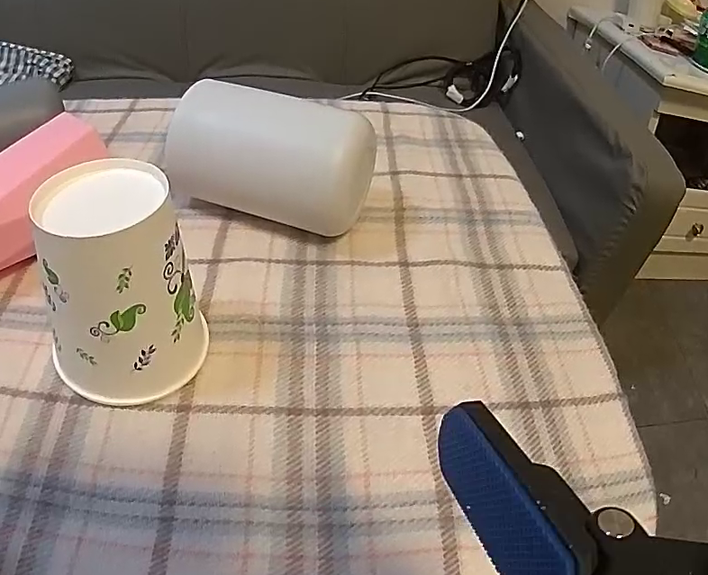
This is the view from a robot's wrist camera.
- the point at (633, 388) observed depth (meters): 0.90
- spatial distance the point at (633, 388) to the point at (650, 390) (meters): 0.04
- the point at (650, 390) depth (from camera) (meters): 0.89
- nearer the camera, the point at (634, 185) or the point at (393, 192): point at (393, 192)
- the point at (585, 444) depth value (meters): 0.23
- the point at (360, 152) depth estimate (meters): 0.27
